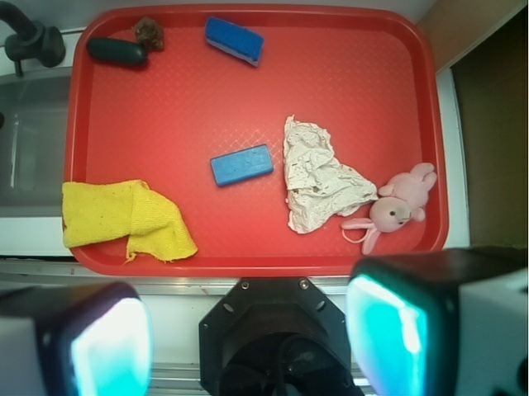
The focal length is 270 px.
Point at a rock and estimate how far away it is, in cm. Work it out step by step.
Location: (150, 34)
Edge pixels: (141, 44), (160, 25)
Apparent size = √((160 − 141)² + (44 − 25)²) = 27 px
Real size ≈ 3.2 cm
Depth = focal length × real size ÷ apparent size = 270 × 3.2 ÷ 27 = 32.0 cm
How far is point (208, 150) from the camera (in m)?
0.313
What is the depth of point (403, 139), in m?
0.324
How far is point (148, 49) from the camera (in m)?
0.320
